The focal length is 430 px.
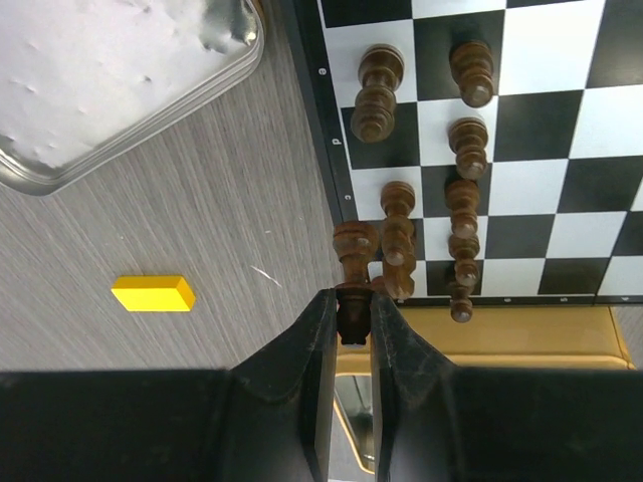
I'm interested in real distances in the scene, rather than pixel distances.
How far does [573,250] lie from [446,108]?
10.7 cm

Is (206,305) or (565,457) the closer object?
(565,457)

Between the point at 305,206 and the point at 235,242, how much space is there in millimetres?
58

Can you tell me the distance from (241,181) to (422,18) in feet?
0.416

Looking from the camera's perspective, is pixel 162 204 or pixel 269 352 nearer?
pixel 269 352

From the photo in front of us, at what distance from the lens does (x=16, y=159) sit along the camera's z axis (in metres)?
0.251

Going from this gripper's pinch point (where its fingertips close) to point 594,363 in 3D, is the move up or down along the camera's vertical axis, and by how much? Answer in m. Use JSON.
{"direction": "down", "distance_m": 0.047}

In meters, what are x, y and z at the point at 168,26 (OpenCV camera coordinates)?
(-0.062, -0.088, 0.183)

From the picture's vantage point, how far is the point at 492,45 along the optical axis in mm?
152

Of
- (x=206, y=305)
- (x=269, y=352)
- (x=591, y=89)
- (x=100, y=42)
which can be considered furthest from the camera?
(x=206, y=305)

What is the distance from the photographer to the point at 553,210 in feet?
0.651

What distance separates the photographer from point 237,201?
0.818 feet

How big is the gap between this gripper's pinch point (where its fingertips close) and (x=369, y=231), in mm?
24

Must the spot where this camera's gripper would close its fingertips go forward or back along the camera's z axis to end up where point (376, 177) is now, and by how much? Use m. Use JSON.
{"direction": "forward", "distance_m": 0.053}

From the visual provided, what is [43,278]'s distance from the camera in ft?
1.097

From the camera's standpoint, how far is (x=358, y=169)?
0.201 m

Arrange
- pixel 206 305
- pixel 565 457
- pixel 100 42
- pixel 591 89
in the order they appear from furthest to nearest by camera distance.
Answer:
1. pixel 206 305
2. pixel 100 42
3. pixel 591 89
4. pixel 565 457

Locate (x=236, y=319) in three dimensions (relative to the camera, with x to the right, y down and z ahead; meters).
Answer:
(-0.064, 0.060, 0.338)

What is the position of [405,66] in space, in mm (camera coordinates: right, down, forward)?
(32, -66, 163)

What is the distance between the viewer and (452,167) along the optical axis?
0.191 m

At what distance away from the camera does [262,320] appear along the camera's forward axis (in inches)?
13.15

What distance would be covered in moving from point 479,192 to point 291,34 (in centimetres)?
10.7

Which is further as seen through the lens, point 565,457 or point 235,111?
point 235,111

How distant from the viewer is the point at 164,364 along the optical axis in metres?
0.408

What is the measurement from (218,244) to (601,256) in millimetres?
219

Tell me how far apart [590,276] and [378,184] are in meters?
0.130

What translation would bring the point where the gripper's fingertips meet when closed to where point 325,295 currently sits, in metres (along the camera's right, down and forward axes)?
(-0.008, -0.002, -0.015)
